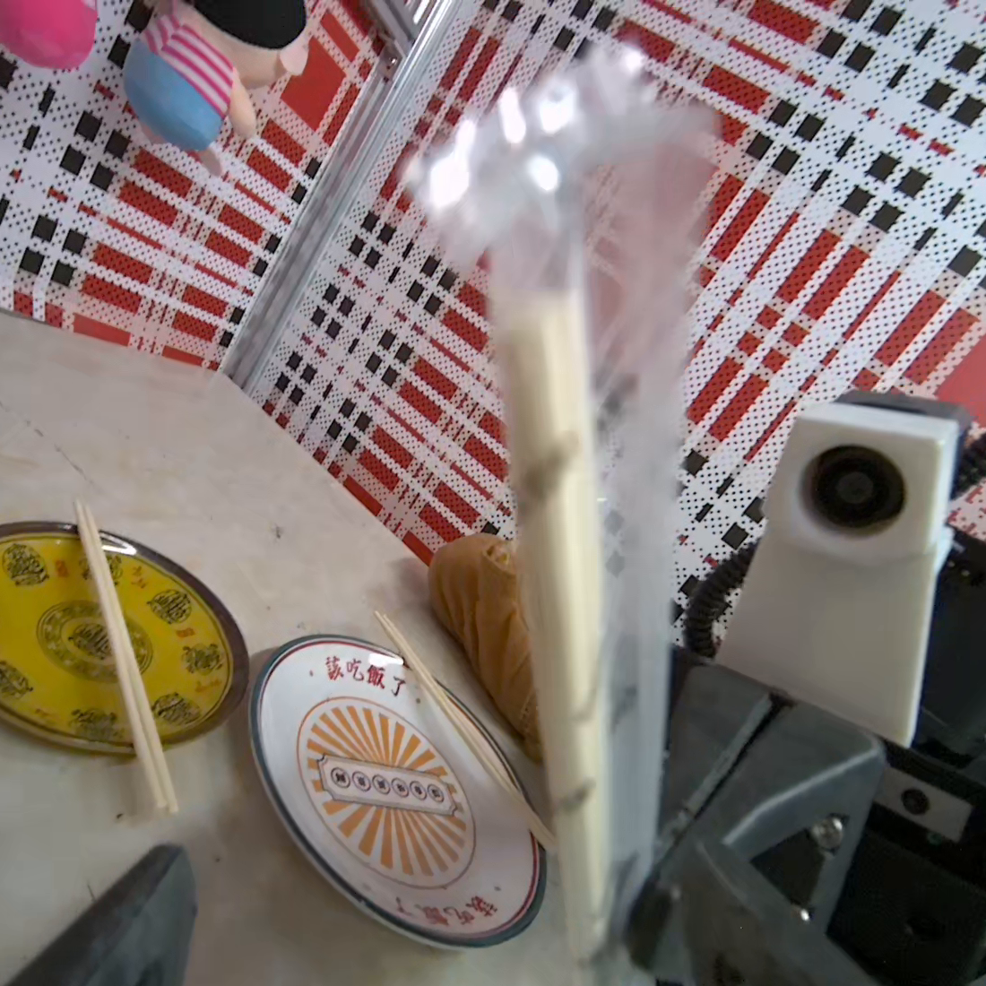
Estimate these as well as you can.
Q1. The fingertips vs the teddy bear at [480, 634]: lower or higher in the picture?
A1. In the picture, the fingertips appear lower than the teddy bear at [480, 634].

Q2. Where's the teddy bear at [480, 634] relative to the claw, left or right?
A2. The teddy bear at [480, 634]? right.

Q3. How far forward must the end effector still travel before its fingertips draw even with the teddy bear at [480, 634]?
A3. Around 14.6 inches to go.

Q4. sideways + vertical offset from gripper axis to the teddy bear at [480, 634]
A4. Shift 1.6 inches to the right and 8.8 inches down.

